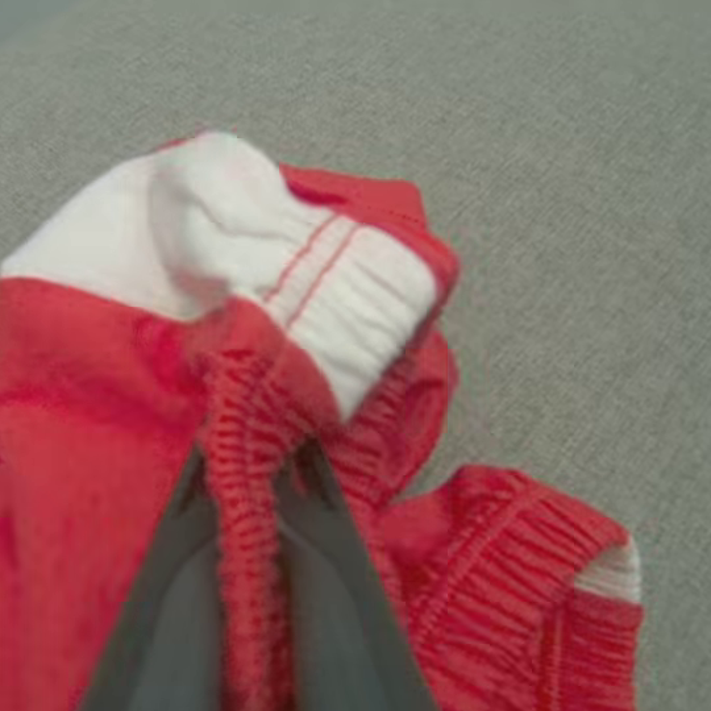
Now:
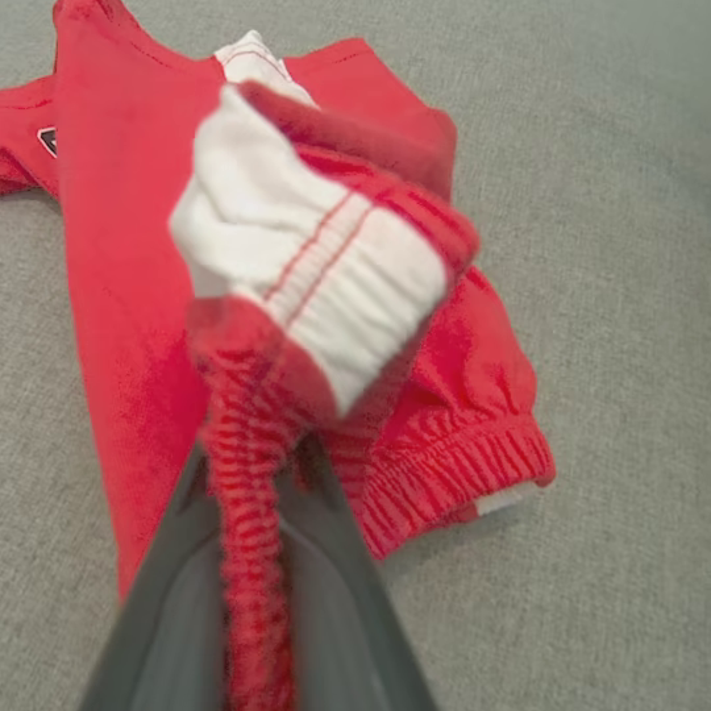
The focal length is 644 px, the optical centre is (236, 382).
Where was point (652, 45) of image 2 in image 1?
out of view
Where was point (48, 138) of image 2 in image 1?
hidden
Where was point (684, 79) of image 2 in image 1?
out of view
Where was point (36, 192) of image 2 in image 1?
hidden
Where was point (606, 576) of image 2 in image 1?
out of view
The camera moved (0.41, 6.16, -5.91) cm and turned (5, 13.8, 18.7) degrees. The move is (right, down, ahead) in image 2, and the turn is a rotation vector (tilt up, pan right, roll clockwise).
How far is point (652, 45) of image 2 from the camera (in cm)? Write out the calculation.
Match in image 1: out of view, so can't triangulate
Depth by eye ≈ 34.5 cm
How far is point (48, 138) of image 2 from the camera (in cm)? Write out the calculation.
Match in image 1: hidden, so can't triangulate
Depth by eye ≈ 25.3 cm
